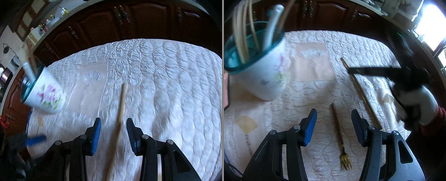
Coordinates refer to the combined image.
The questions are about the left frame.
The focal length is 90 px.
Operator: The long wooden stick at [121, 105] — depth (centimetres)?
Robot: Roughly 15.8 cm.
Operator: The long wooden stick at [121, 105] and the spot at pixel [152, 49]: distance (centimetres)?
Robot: Roughly 13.9 cm.
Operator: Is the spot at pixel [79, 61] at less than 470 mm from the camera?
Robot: Yep.
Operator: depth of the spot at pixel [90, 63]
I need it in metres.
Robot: Roughly 0.214 m.
